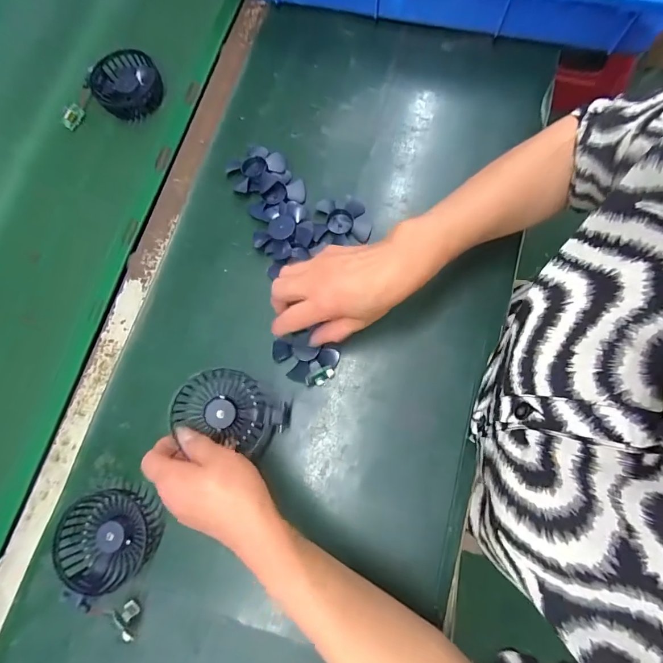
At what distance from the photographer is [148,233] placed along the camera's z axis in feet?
1.504

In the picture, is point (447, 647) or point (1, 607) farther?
point (1, 607)

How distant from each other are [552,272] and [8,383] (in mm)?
994

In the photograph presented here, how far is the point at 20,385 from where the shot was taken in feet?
2.609

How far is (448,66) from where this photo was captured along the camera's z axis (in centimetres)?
49.4

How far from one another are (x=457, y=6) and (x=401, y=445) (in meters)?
0.534

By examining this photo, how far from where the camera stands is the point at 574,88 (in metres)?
1.006

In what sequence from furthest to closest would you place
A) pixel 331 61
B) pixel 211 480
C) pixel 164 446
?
pixel 331 61
pixel 164 446
pixel 211 480

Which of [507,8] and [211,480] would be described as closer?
[211,480]

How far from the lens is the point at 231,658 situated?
35.7cm

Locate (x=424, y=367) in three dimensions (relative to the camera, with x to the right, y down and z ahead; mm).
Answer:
(101, 39, 411)

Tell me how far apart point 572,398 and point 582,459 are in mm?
40

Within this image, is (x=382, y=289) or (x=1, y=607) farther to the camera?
(x=1, y=607)

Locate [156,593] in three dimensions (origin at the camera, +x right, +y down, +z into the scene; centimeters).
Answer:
(-17.0, 25.4, 36.6)

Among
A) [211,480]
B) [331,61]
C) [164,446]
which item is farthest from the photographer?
[331,61]

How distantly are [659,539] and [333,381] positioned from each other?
278mm

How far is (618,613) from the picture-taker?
19.6 centimetres

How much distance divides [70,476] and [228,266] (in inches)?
10.91

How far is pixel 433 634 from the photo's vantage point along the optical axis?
0.994 feet

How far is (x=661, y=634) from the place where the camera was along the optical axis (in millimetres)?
180

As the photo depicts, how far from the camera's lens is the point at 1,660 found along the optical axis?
354 millimetres

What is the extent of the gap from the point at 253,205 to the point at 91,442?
31.5cm

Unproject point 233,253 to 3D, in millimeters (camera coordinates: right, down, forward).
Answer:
(-115, -91, 443)
